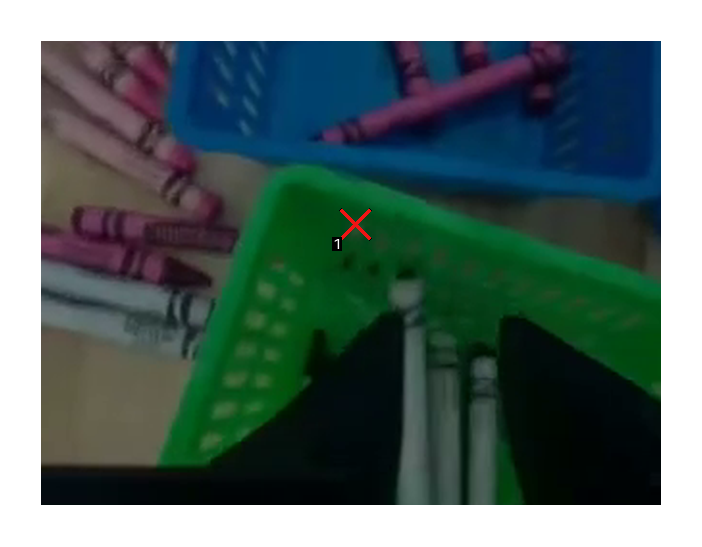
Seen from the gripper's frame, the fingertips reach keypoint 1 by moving 0.020 m to the left, 0.009 m up and 0.042 m forward.
